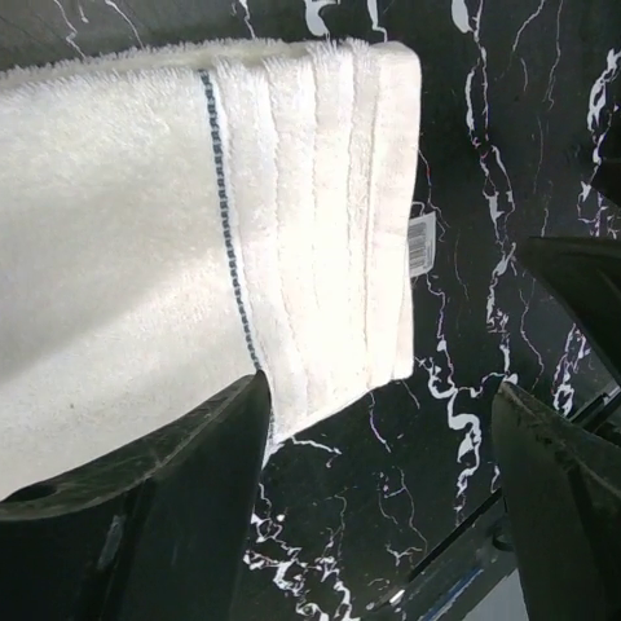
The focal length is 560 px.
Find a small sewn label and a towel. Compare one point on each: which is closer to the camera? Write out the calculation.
Small sewn label: pixel (423, 225), depth ≈ 26.2 cm
Towel: pixel (130, 212), depth ≈ 15.6 cm
Comparison: 15.6 < 26.2
Answer: towel
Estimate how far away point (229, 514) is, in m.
0.113
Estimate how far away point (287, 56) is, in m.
0.172
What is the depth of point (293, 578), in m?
0.310
